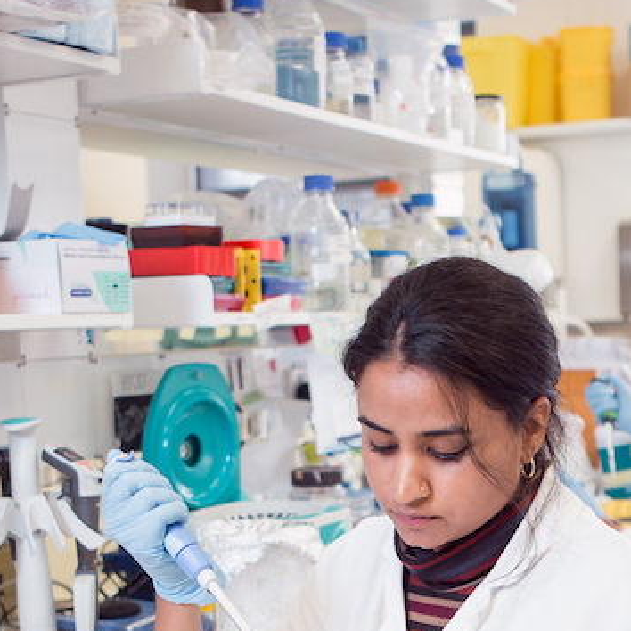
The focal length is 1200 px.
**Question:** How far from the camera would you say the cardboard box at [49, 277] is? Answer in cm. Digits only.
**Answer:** 132.1

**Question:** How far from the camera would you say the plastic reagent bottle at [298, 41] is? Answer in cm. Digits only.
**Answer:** 172.6

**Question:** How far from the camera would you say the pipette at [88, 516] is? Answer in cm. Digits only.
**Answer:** 130.9

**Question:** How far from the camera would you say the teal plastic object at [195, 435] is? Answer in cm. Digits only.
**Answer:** 174.1

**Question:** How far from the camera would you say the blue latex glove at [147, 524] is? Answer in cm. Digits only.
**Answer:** 105.6

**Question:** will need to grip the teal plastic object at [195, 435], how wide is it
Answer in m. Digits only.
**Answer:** 0.140

